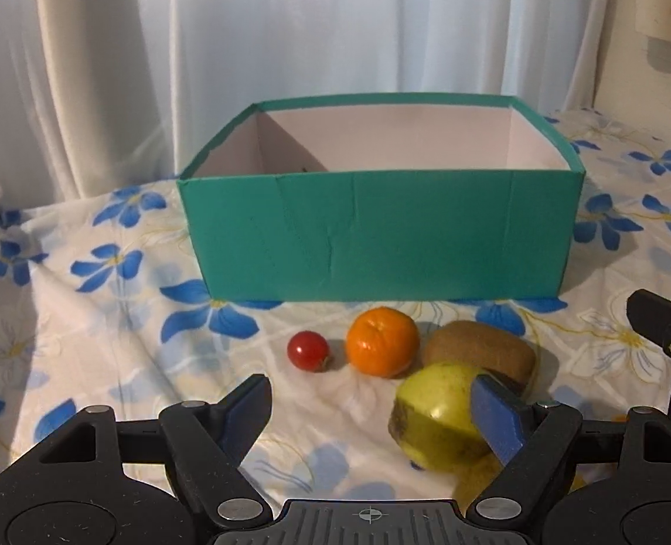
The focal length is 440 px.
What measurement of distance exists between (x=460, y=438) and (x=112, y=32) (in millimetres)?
526

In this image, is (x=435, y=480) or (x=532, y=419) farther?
(x=435, y=480)

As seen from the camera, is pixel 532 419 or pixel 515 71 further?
pixel 515 71

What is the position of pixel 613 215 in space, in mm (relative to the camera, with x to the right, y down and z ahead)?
(302, -64, 407)

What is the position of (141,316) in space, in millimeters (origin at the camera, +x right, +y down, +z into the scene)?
(-163, 36, 341)

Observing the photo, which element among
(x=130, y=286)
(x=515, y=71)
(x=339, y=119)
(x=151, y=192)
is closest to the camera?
(x=130, y=286)

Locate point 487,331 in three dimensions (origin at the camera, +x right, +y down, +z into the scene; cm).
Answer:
(9.0, 3.5, 24.7)

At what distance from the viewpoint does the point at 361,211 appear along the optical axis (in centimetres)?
28.5

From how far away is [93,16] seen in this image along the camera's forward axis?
1.253 ft

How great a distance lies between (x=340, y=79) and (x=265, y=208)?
34.3 cm

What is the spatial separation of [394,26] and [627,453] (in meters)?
0.583

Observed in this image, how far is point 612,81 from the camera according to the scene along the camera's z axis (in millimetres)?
636

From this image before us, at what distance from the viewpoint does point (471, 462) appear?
0.188 metres

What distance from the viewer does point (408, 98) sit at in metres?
0.431

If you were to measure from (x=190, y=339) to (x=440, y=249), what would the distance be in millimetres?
193

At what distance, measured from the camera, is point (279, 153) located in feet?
1.581

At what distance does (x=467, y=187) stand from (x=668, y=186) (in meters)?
0.415

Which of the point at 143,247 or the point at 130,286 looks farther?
the point at 143,247

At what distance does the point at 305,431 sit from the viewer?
0.246 meters

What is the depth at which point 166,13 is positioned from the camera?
418 mm

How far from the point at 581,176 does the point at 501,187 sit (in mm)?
57

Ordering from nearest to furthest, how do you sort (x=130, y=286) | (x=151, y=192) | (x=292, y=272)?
1. (x=292, y=272)
2. (x=130, y=286)
3. (x=151, y=192)

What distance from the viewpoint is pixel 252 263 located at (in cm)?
32.1
